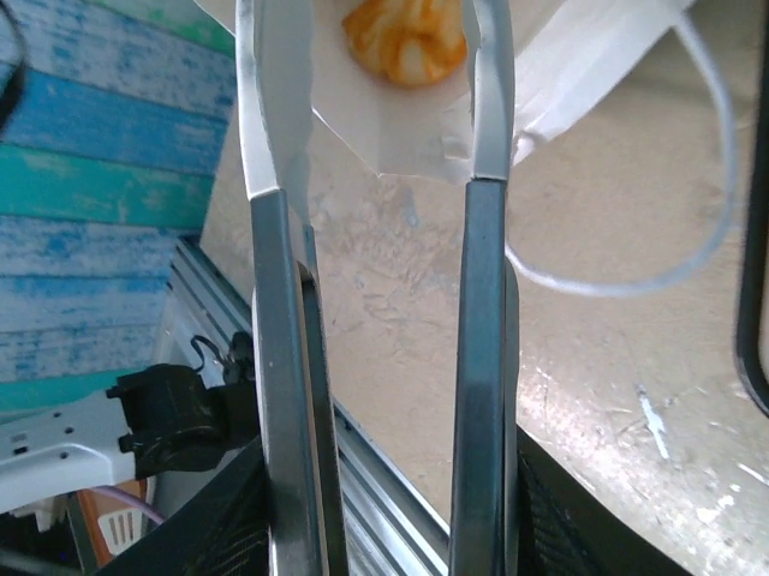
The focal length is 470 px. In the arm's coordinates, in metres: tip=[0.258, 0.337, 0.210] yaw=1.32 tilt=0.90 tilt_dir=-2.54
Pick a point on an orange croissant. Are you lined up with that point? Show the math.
Orange croissant: pixel (410, 42)
Spot straight below the gripper: (392, 445)
Error right in the picture ≈ -0.085 m (as if seen from straight overhead; perspective puts the point's pixel right of the landing spot)
Error up in the picture ≈ 0.164 m
Picture right, in the arm's axes = (cos(yaw), sin(yaw)) = (cos(1.32), sin(1.32)) = (0.248, 0.969)
Picture up, in the arm's axes = (-sin(yaw), cos(yaw)) = (-0.969, 0.248)
Move = error right · picture right + error up · picture up = -0.085 · (0.248, 0.969) + 0.164 · (-0.969, 0.248) = (-0.180, -0.042) m
Goal = tip + move = (0.258, 0.337) + (-0.180, -0.042) = (0.078, 0.295) m
Distance to move = √((-0.180)² + (-0.042)²) = 0.185 m
Lined up (within 0.02 m)? 0.185 ≥ 0.02, so no
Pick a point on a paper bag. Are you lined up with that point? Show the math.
Paper bag: pixel (578, 47)
Spot straight below the gripper: (392, 445)
Error right in the picture ≈ -0.005 m (as if seen from straight overhead; perspective puts the point's pixel right of the landing spot)
Error up in the picture ≈ 0.133 m
Picture right, in the arm's axes = (cos(yaw), sin(yaw)) = (cos(1.32), sin(1.32)) = (0.248, 0.969)
Picture up, in the arm's axes = (-sin(yaw), cos(yaw)) = (-0.969, 0.248)
Move = error right · picture right + error up · picture up = -0.005 · (0.248, 0.969) + 0.133 · (-0.969, 0.248) = (-0.130, 0.028) m
Goal = tip + move = (0.258, 0.337) + (-0.130, 0.028) = (0.128, 0.365) m
Distance to move = √((-0.130)² + 0.028²) = 0.133 m
Lined up (within 0.02 m)? 0.133 ≥ 0.02, so no
